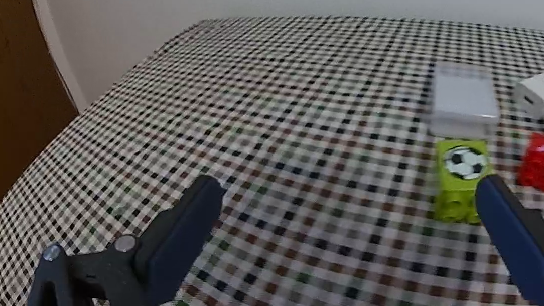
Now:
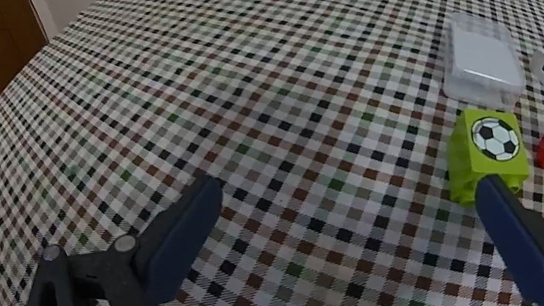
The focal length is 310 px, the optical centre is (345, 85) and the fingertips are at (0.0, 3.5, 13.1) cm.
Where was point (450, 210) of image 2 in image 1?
[435, 227]
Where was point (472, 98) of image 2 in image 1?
[455, 133]
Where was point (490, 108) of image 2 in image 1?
[470, 139]
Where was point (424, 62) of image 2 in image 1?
[413, 109]
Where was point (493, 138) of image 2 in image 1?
[462, 162]
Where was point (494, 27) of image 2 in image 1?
[480, 68]
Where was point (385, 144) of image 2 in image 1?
[378, 178]
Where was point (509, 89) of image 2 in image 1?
[487, 121]
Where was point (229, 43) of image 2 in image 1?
[248, 108]
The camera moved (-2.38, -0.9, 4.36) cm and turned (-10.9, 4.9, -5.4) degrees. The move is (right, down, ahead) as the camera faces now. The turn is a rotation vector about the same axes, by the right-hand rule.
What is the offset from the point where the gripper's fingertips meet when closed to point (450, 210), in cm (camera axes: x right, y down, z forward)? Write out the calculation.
In image 1: (435, 227)
Lens distortion: significant, but it mostly cancels in the depth
With the camera's turn undone = (435, 227) rotated by (10.9, -4.9, 5.4) degrees = (392, 165)
Shift in x = 392 - 450 = -58 px
Pixels from centre = 392 - 345 = 47 px
Depth = (focal length · move right - pixels from centre · move ahead) / shift = (310 · (-2.38) - 47 · 4.36) / (-58) = (-737.8 - 204.92) / (-58) = -942.72 / (-58) = 16.3 cm
Right of the camera ≈ 6.1 cm
Down from the camera ≈ 7.3 cm
From the fingertips = (right, down, depth) - fingertips = (6.1, 7.3, 16.3) - (0.0, 3.5, 13.1) = (6.1, 3.8, 3.2) cm
Between the fingers? no
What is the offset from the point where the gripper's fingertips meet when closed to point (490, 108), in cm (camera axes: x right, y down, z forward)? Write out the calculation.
In image 1: (470, 139)
Lens distortion: significant, but it mostly cancels in the depth
With the camera's turn undone = (470, 139) rotated by (10.9, -4.9, 5.4) degrees = (436, 89)
Shift in x = 436 - 490 = -54 px
Pixels from centre = 436 - 345 = 91 px
Depth = (focal length · move right - pixels from centre · move ahead) / shift = (310 · (-2.38) - 91 · 4.36) / (-54) = (-737.8 - 396.76) / (-54) = -1134.56 / (-54) = 21.0 cm
Right of the camera ≈ 10.6 cm
Down from the camera ≈ 1.7 cm
From the fingertips = (right, down, depth) - fingertips = (10.6, 1.7, 21.0) - (0.0, 3.5, 13.1) = (10.6, -1.8, 7.9) cm
Between the fingers? no
